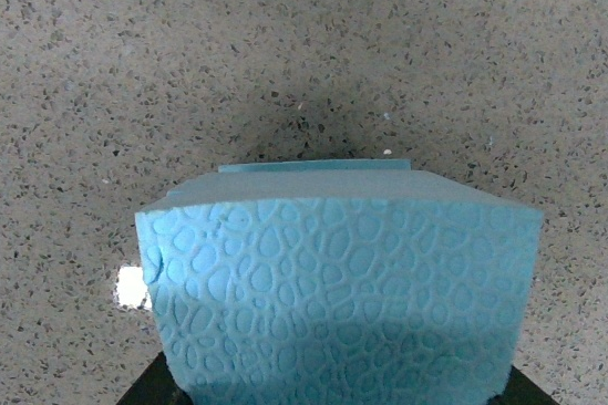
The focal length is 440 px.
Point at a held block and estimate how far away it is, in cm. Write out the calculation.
Position in the image: (339, 329)
Edges: (156, 326), (519, 326)
Apparent span = 519 − 156 = 363 px
Actual span ≈ 5.8 cm
Depth = focal length × actual span / apparent span = 440 × 5.8 / 363 = 7.0 cm
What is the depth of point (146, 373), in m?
0.074
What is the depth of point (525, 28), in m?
0.191
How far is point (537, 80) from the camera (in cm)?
19.4
